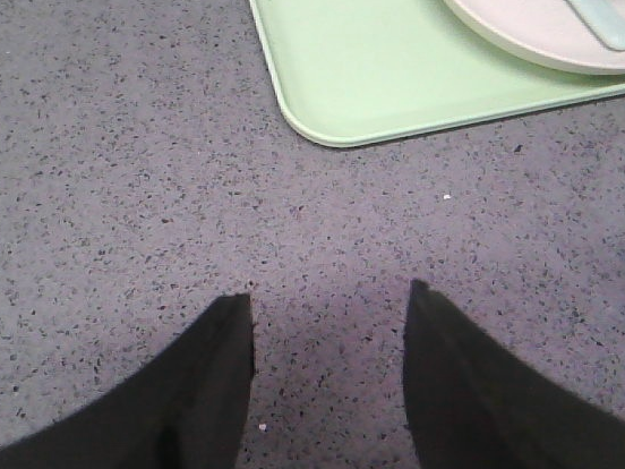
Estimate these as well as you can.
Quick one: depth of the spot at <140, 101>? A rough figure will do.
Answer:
12 in, roughly.
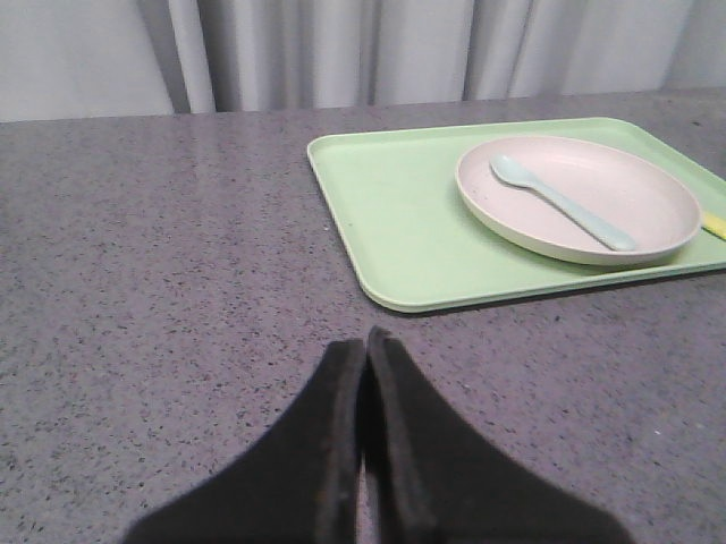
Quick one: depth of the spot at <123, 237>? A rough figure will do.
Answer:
17 in, roughly.
